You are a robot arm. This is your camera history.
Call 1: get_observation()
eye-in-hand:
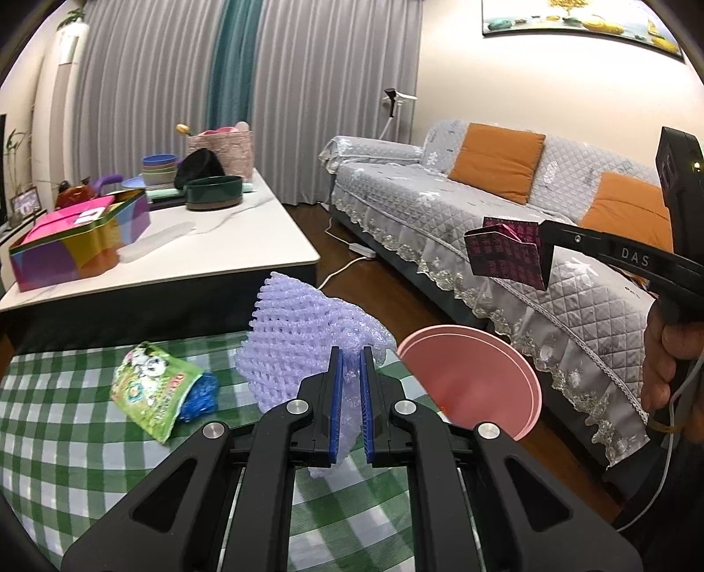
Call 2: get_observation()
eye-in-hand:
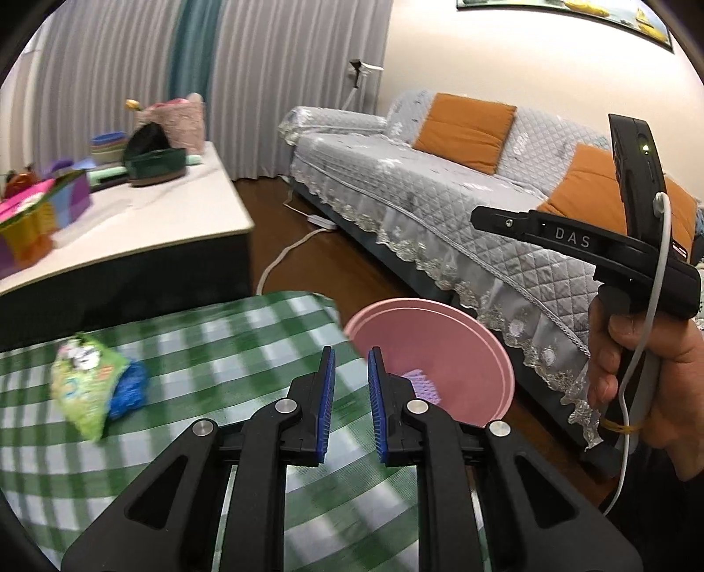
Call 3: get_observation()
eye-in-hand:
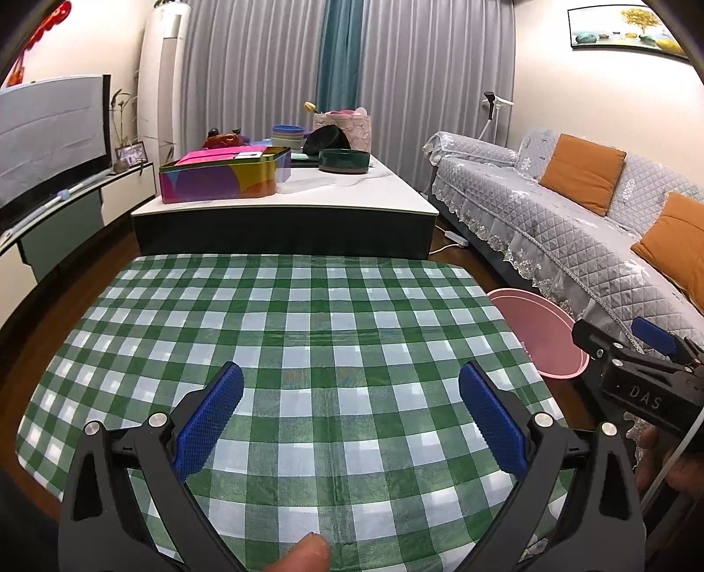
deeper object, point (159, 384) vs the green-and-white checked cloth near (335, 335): green-and-white checked cloth near (335, 335)
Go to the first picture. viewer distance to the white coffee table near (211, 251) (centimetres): 33.8
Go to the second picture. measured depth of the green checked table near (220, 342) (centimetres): 27.1
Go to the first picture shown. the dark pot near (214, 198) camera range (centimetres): 50.4
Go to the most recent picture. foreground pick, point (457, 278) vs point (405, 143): point (457, 278)
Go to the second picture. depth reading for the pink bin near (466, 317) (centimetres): 42.2
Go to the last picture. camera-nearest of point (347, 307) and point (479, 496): point (479, 496)
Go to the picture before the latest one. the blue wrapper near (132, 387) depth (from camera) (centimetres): 17.8
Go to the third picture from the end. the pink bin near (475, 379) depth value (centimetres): 47.9
